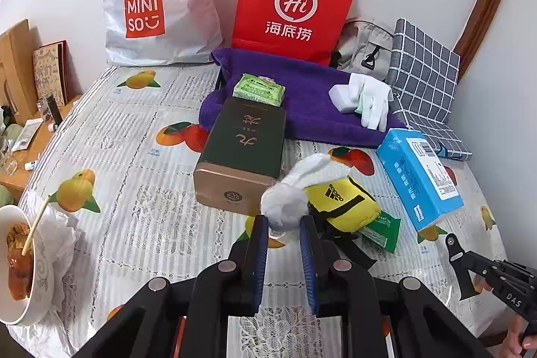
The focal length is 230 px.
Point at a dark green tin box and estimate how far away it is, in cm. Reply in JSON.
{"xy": [246, 148], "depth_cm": 21.9}
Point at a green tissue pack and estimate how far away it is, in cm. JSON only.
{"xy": [258, 89], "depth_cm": 33.5}
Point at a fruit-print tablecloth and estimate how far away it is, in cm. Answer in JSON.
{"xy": [137, 166], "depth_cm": 24.0}
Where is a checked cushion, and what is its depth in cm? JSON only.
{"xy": [424, 73], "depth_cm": 44.4}
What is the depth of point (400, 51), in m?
0.407
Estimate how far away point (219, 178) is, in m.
0.198
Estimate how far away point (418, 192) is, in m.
0.281
